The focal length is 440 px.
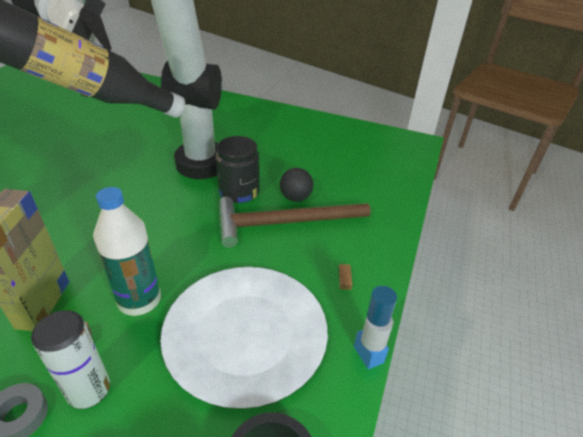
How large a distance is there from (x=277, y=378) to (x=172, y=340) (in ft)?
0.507

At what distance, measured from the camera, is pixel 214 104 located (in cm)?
83.9

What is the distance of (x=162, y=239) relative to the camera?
778 millimetres

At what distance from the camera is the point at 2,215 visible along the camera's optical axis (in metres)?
0.541

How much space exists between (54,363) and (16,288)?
15.3cm

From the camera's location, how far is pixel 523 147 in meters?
2.431

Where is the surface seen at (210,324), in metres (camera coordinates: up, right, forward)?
(-0.155, -0.117, 0.643)

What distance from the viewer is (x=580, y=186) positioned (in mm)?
2175

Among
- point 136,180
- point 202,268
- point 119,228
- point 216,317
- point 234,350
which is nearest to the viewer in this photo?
point 119,228

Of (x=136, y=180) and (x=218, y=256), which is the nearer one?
(x=218, y=256)

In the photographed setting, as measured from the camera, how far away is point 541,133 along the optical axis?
2487 mm

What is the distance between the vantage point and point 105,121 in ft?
3.551

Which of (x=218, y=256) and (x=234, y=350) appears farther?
(x=218, y=256)

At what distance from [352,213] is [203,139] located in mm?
330

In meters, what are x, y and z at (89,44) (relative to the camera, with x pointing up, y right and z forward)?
(0.196, -0.227, 0.496)

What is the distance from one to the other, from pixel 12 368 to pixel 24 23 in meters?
0.431

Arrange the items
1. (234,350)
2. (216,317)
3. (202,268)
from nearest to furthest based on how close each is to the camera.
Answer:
(234,350) < (216,317) < (202,268)

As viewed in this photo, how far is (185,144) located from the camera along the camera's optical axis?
2.943 feet

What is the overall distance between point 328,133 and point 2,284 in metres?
0.753

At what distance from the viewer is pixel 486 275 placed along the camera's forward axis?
1697mm

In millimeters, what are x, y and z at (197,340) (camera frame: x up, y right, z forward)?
(-171, -133, 622)

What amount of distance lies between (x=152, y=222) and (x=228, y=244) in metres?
0.157
